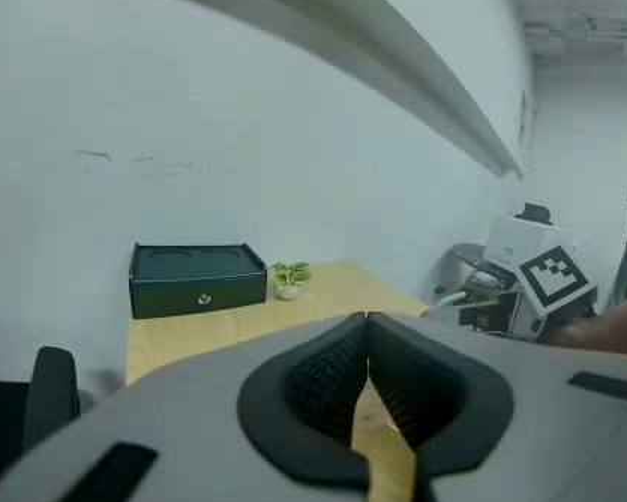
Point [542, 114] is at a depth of 56.4 inches.
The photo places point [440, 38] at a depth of 17.9 inches.
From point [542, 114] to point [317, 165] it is 115.7 inches.
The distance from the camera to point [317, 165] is 23.3 inches.
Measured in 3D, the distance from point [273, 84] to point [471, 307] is 22.8 inches.
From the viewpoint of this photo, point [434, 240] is 43.5 inches away.
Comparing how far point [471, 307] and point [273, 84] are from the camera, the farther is point [273, 84].
